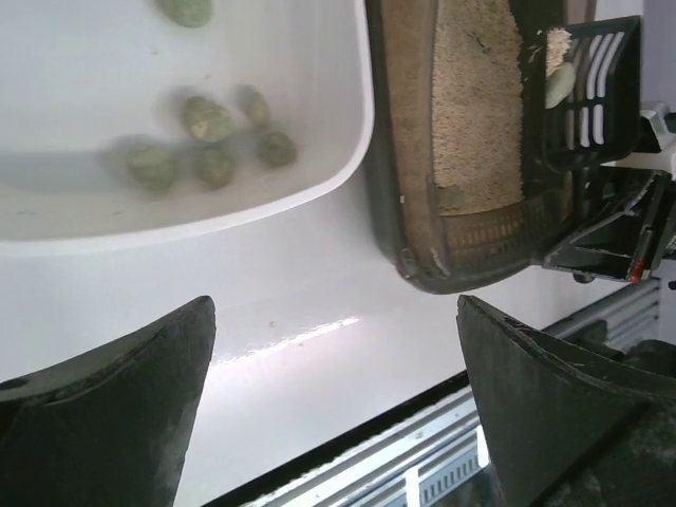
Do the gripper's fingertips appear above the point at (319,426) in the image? Yes.
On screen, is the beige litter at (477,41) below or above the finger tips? The beige litter at (477,41) appears above the finger tips in the 2D image.
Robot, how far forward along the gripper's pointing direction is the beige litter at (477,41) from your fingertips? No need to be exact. Something like 39 cm.
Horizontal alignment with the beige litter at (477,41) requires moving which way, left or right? For the beige litter at (477,41), it's right.
